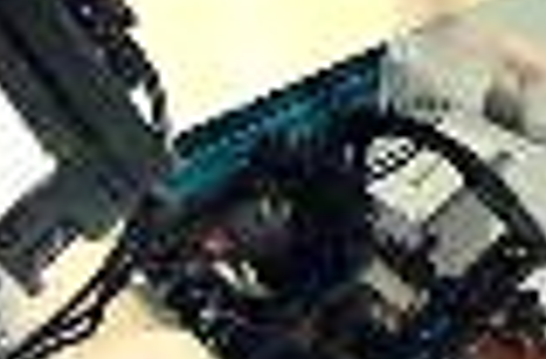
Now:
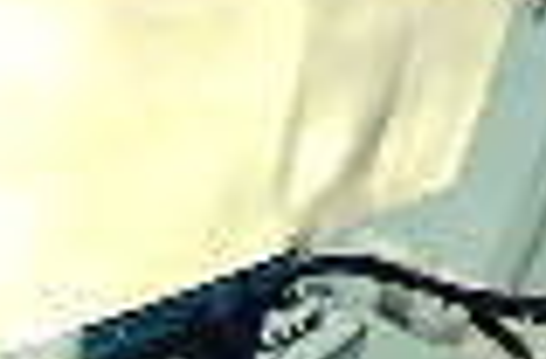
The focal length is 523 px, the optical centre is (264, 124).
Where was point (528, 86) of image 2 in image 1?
out of view
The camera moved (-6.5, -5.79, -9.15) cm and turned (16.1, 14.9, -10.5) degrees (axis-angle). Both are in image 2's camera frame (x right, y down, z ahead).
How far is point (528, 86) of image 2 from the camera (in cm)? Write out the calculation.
In image 1: out of view, so can't triangulate
Depth by eye ~ 124.7 cm
